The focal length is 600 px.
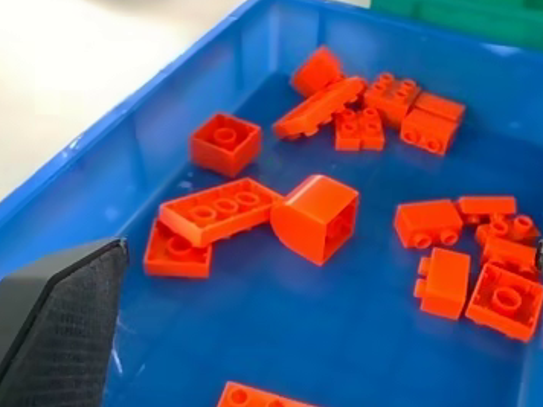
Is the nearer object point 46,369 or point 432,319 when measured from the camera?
point 46,369

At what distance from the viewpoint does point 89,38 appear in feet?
1.543

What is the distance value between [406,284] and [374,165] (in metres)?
0.089

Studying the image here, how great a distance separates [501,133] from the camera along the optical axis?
382 mm

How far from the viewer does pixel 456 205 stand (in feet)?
1.029

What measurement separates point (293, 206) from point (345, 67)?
156 mm

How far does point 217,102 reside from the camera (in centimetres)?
36.6

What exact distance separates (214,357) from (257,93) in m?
0.204

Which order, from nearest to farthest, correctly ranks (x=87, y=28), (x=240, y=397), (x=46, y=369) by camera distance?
(x=46, y=369) < (x=240, y=397) < (x=87, y=28)

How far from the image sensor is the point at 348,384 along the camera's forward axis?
0.247 meters

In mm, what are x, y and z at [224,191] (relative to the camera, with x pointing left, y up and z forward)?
(24, 6, 313)

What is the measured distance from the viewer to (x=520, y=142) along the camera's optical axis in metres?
0.376

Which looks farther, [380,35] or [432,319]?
[380,35]

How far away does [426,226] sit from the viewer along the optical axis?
29.7 cm

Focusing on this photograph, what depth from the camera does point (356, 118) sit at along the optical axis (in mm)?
369

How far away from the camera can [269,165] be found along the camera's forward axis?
347mm

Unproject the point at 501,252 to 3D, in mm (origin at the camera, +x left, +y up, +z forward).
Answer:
(-109, -23, 284)

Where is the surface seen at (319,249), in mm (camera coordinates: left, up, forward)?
(-22, -22, 285)

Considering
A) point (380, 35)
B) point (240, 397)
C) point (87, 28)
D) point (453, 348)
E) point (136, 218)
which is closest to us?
point (240, 397)

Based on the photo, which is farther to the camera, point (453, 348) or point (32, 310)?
point (453, 348)

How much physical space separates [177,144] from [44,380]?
0.273m

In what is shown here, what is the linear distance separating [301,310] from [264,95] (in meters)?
0.176

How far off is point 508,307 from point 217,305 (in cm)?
12.9
